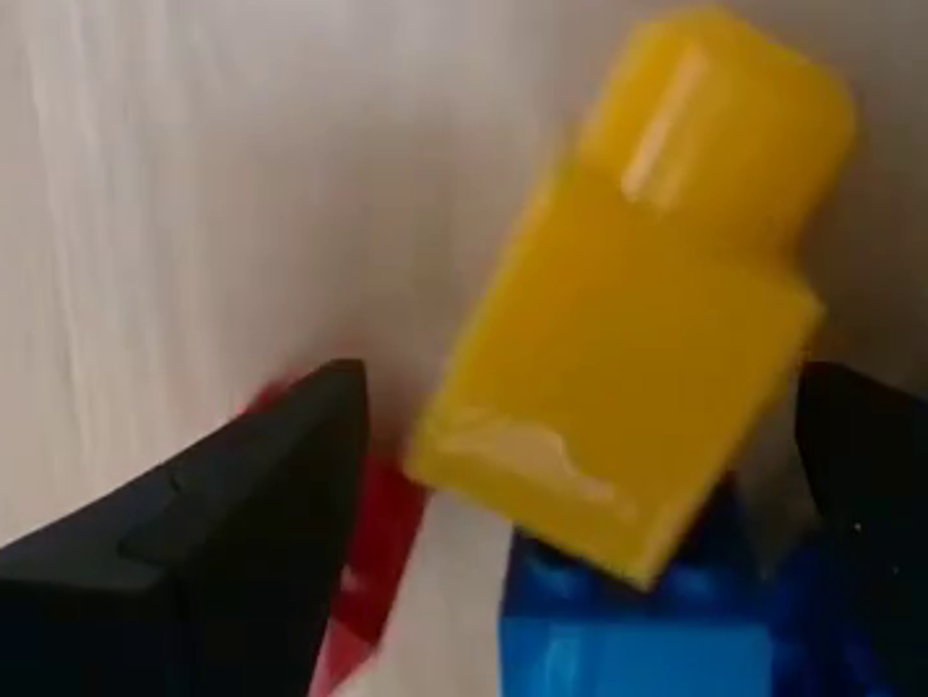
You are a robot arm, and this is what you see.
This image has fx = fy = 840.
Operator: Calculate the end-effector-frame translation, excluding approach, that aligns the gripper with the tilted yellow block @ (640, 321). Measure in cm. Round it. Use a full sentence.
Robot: To center the tilted yellow block @ (640, 321) on the tool axis, the gripper moves 0 centimetres right and 2 centimetres up.
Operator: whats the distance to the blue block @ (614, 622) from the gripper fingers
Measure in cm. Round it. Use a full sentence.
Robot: The separation between the fingertips and the blue block @ (614, 622) measures 3 centimetres.
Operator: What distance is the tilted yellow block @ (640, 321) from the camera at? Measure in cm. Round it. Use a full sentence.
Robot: Seen from the camera, the tilted yellow block @ (640, 321) lies at a depth of 9 centimetres.
